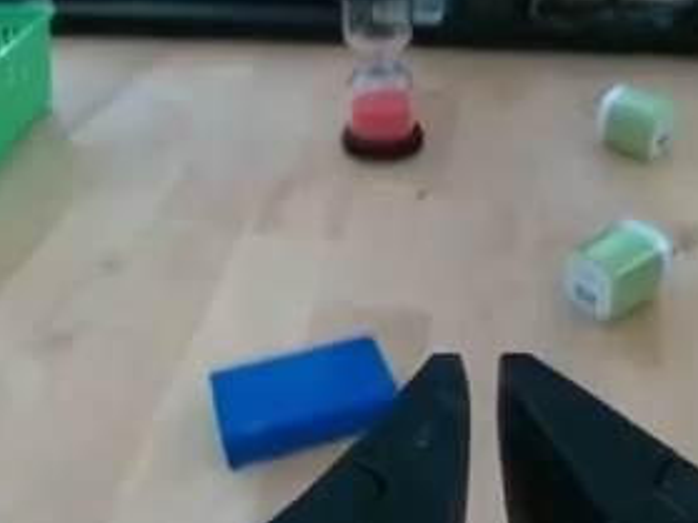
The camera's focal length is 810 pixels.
How wide must the gripper open to fit around the blue block located at column 306, row 396? Answer in a sentence.

The breadth of the blue block located at column 306, row 396 is about 3.4 centimetres.

How much does the blue block located at column 306, row 396 measure along its longest side? Answer in a sentence.

Lengthwise, the blue block located at column 306, row 396 comes in at around 6.0 centimetres.

Work out how far the blue block located at column 306, row 396 is from the camera's viewpoint. Answer in a sentence.

The range from the camera to the blue block located at column 306, row 396 is 27.8 centimetres.

